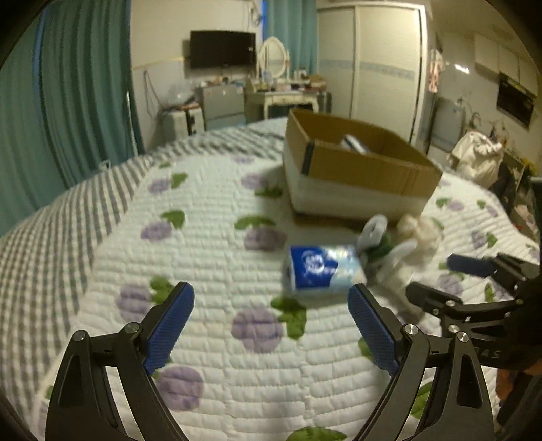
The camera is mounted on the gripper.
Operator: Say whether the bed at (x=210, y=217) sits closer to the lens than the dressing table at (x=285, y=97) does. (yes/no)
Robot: Yes.
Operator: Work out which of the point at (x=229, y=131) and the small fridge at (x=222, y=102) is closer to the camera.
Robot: The point at (x=229, y=131).
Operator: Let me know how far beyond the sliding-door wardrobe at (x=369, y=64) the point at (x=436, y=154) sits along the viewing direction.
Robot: 65 cm.
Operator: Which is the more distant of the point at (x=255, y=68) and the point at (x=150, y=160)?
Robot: The point at (x=255, y=68).
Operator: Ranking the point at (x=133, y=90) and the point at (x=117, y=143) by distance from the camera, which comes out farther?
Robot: The point at (x=117, y=143).
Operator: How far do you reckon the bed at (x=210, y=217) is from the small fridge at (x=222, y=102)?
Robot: 168 cm.
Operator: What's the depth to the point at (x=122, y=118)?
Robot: 137 cm.
